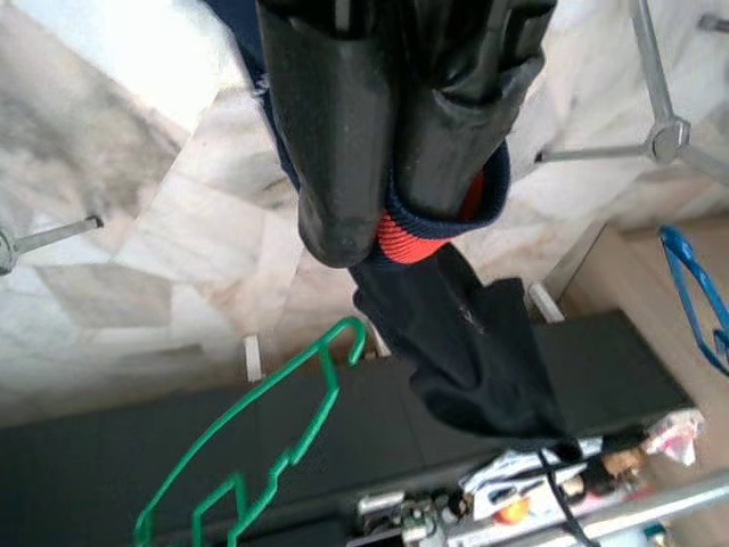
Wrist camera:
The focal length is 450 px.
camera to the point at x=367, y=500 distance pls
About 103.4 cm from the camera.
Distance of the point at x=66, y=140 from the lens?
I'd say 84.3 cm.
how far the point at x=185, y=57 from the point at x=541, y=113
That's roughly 72.0 cm.
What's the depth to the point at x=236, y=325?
131.8 cm from the camera.
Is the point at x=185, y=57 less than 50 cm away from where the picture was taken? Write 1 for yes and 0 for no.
0
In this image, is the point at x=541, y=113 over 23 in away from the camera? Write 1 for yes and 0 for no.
1
